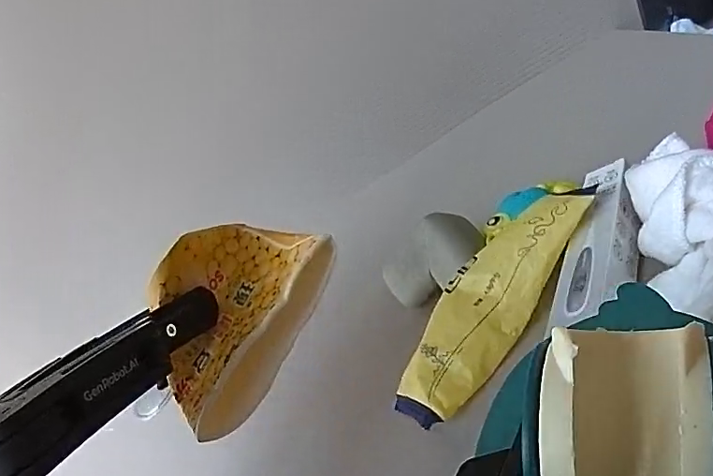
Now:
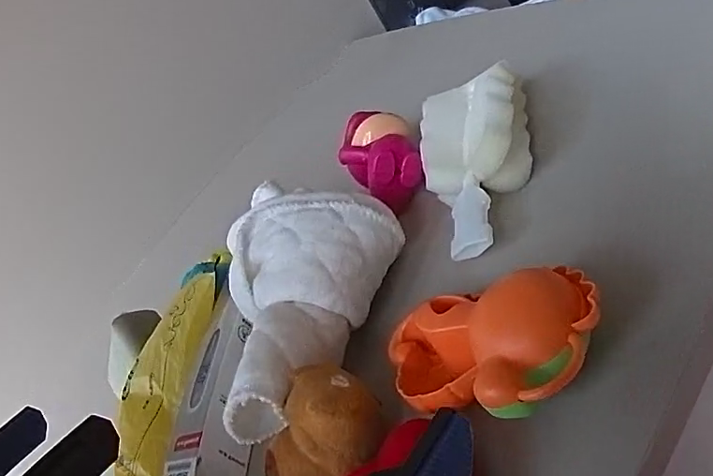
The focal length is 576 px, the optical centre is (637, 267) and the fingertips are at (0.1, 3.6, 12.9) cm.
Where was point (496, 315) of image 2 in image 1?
out of view
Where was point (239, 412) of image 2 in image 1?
out of view
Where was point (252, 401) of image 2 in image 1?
out of view
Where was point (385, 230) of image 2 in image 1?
out of view
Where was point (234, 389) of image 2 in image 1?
out of view
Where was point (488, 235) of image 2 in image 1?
out of view
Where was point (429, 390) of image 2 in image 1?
out of view
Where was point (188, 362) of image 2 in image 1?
[546, 270]
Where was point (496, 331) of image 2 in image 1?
out of view
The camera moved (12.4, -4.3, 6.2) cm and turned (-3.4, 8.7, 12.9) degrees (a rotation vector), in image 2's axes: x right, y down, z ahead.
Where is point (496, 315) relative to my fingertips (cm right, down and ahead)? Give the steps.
Same point in image 1: out of view, so can't triangulate
Depth ≈ 15.9 cm
Right of the camera = (x - centre x) · depth / focal length = (496 - 637) · 15.9 / 576 = -3.9 cm
Down from the camera = (y - centre y) · depth / focal length = (315 - 267) · 15.9 / 576 = 1.3 cm
From the fingertips = (right, down, depth) - fingertips = (-3.9, 1.3, 15.9) - (0.1, 3.6, 12.9) = (-4.0, -2.3, 3.0) cm
Between the fingers? no
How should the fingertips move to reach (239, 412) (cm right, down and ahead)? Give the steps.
Same point in image 1: out of view, so can't triangulate
Depth ≈ 14.6 cm
Right of the camera ≈ -12.6 cm
Down from the camera ≈ 4.6 cm
From the fingertips = (right, down, depth) - fingertips = (-12.6, 4.6, 14.6) - (0.1, 3.6, 12.9) = (-12.7, 1.0, 1.7) cm
Between the fingers? no
